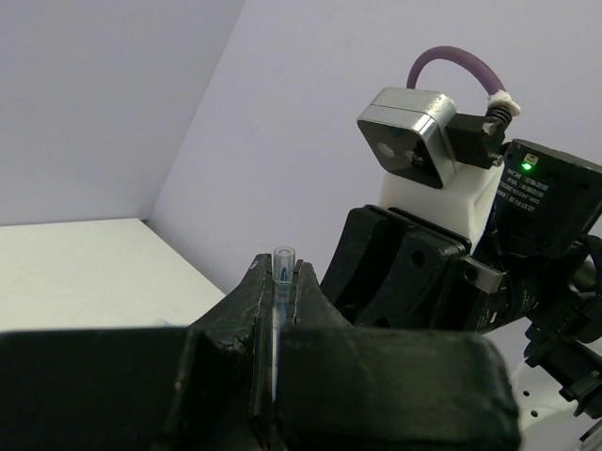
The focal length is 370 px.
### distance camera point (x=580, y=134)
57.0 cm

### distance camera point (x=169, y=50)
69.2 cm

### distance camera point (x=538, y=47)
58.2 cm

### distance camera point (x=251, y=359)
6.6 cm

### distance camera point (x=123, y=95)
67.4 cm

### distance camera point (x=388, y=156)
17.7 cm

